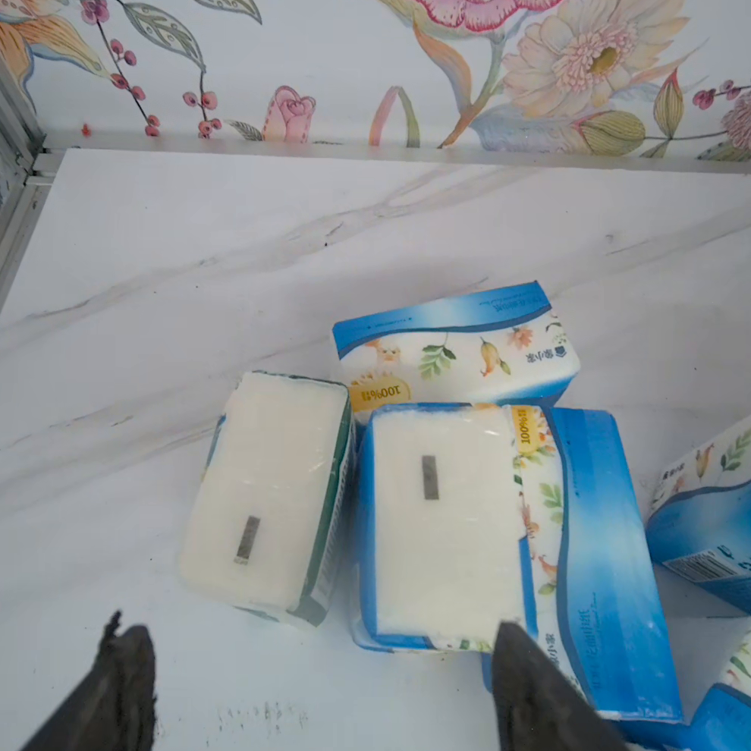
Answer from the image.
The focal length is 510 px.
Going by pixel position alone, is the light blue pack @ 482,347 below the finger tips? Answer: No.
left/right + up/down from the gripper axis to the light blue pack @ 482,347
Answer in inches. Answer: The in-plane displacement from the gripper axis to the light blue pack @ 482,347 amounts to 3.5 inches to the right and 1.3 inches down.
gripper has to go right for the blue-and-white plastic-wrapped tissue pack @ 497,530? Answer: Yes
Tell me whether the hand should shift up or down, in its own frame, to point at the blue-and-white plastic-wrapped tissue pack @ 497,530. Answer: To aim directly at the blue-and-white plastic-wrapped tissue pack @ 497,530, the end effector must shift, in its own frame, down.
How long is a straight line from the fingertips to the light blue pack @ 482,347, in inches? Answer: The light blue pack @ 482,347 lies roughly 8.6 inches from the fingertips.
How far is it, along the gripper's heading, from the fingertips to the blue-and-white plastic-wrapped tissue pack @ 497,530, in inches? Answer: Along where the gripper points, the separation between its tips and the blue-and-white plastic-wrapped tissue pack @ 497,530 is 3.7 inches.
